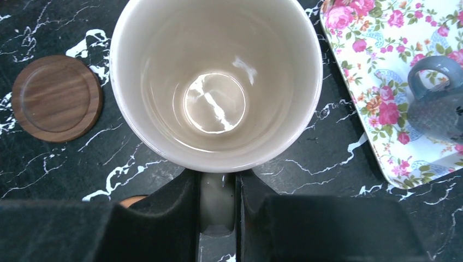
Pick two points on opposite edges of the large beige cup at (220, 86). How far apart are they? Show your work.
True span ≈ 8.8 cm
Endpoints: (112, 86), (320, 86)
Apparent span = 320 - 112 = 208 px
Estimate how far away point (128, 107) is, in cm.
9.7
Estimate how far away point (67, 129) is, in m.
0.238
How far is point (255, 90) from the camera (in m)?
0.144
